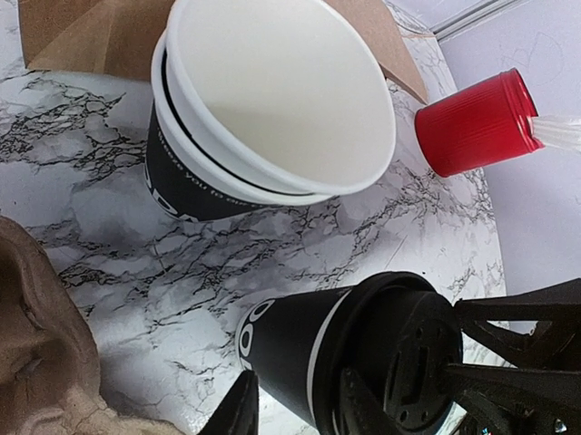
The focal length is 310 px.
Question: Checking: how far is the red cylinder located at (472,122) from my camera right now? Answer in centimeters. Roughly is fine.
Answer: about 31 centimeters

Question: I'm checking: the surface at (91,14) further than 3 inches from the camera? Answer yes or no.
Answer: yes

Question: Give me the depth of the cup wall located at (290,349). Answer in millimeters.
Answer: about 119 millimeters

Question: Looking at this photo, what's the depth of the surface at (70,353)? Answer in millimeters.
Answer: about 104 millimeters

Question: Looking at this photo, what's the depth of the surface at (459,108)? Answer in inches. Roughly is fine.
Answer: about 13 inches

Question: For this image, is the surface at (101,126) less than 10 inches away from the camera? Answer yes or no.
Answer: yes

